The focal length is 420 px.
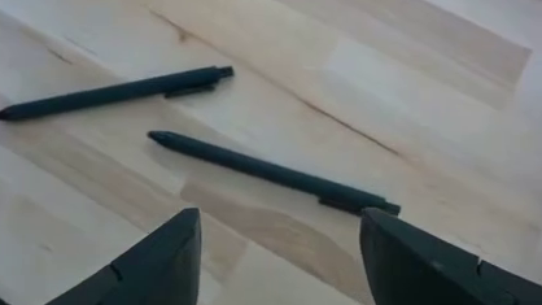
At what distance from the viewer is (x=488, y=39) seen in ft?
0.844

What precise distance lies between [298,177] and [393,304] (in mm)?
145

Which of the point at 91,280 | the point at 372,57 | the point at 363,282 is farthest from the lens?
the point at 372,57

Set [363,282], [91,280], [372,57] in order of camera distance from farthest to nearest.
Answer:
[372,57] → [363,282] → [91,280]

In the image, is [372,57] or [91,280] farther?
[372,57]

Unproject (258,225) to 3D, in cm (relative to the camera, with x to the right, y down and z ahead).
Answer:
(-0.7, 4.0, 23.3)

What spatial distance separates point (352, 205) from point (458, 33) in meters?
0.123

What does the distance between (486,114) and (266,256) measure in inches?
5.87

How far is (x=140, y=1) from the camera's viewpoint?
0.850ft

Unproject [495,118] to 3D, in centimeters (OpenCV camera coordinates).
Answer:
(12.8, -1.9, 24.7)

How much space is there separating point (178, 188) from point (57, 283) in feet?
0.276

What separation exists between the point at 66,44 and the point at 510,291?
0.263 meters

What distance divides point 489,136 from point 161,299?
0.752 ft

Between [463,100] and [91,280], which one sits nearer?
[91,280]

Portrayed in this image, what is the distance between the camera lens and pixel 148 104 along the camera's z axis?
0.808ft

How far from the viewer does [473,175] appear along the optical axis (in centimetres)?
24.0

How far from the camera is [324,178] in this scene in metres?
0.238

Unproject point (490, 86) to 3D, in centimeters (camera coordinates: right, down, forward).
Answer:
(12.7, -3.8, 25.1)

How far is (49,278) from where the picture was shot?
0.227m

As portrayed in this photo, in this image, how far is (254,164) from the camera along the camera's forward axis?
0.237m

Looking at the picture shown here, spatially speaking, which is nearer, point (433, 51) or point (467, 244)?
point (467, 244)

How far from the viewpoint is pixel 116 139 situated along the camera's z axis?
0.795 feet

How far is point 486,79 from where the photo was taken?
0.827 feet
